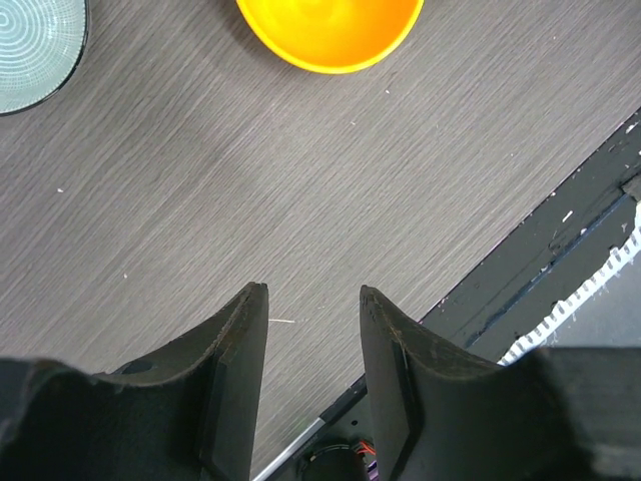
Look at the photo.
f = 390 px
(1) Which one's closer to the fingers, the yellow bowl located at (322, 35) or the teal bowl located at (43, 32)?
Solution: yellow bowl
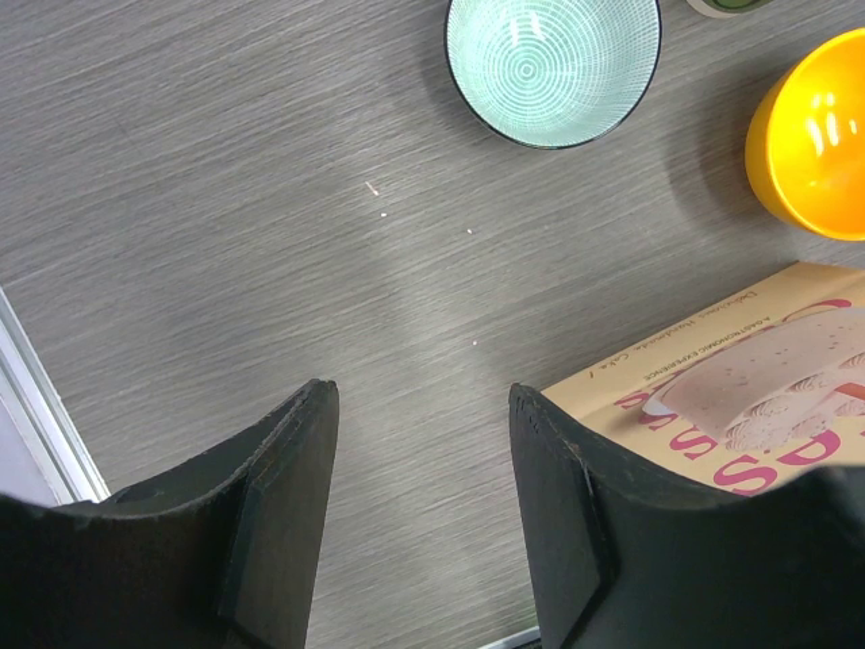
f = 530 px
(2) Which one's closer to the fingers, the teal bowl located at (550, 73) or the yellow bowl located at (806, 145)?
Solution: teal bowl
